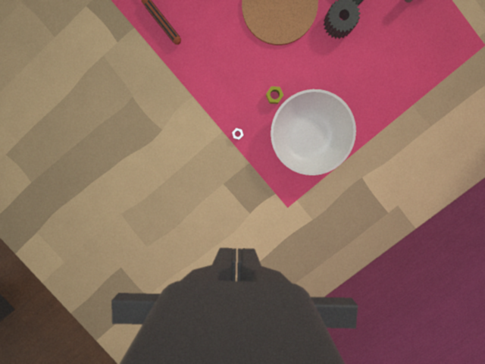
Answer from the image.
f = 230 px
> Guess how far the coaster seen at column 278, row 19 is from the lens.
approximately 29 cm
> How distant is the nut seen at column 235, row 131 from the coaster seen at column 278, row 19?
approximately 15 cm
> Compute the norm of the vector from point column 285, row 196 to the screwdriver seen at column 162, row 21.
approximately 27 cm
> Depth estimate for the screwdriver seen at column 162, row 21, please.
approximately 29 cm
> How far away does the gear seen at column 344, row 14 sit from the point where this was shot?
approximately 29 cm
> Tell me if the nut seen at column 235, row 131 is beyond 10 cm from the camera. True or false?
true
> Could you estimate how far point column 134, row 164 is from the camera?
approximately 32 cm
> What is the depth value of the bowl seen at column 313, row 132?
approximately 31 cm
